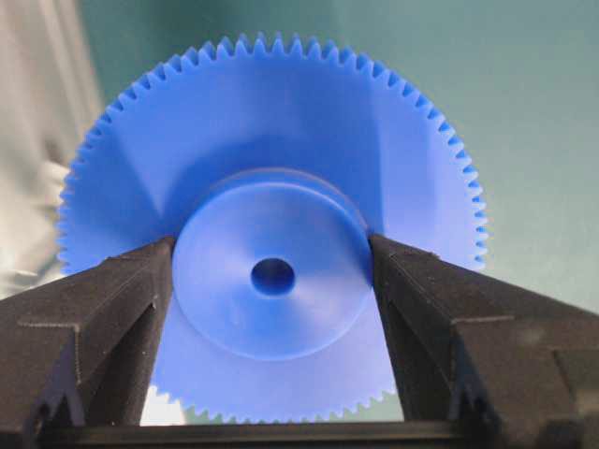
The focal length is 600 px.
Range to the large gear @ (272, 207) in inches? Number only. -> 6.2
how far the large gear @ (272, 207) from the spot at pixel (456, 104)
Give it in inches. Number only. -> 5.3
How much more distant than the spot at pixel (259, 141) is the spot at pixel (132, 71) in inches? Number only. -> 3.5
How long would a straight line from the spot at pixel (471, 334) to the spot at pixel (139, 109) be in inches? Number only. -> 4.2
